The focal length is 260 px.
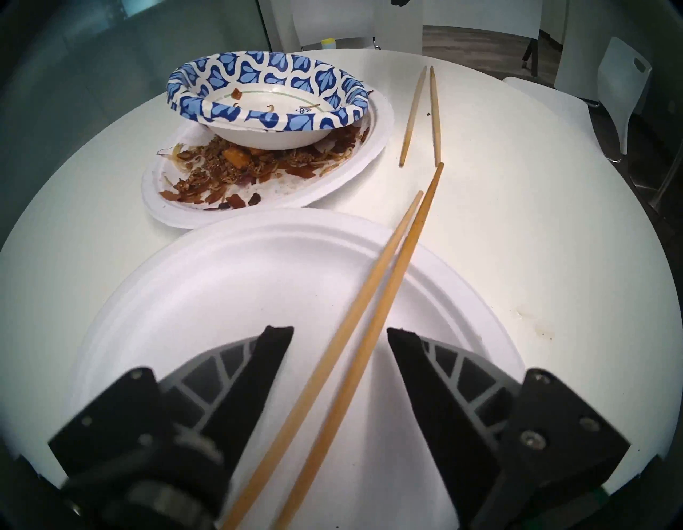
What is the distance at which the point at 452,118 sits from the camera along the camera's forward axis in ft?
0.82

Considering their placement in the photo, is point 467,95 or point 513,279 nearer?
point 513,279

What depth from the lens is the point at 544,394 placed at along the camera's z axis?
63mm

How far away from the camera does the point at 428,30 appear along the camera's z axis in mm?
2834

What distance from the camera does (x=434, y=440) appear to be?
78 mm

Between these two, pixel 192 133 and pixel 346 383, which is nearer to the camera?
pixel 346 383

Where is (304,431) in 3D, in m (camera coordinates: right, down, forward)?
(-0.017, 0.079, 0.116)

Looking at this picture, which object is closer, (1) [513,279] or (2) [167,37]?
(1) [513,279]

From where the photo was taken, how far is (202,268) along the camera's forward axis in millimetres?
169

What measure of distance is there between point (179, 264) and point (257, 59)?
0.24 meters

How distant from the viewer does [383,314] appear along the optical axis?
0.13 metres

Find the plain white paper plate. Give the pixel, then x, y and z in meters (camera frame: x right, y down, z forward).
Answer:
[207, 296], at (-0.087, 0.022, 0.164)

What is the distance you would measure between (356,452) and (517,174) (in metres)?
0.23

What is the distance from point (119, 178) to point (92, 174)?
0.10 meters

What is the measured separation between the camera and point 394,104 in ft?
0.92

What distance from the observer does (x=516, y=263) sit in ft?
0.50

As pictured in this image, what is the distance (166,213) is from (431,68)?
382 mm

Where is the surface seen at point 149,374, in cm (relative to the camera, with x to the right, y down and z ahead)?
(-5.5, 3.2, 6.6)
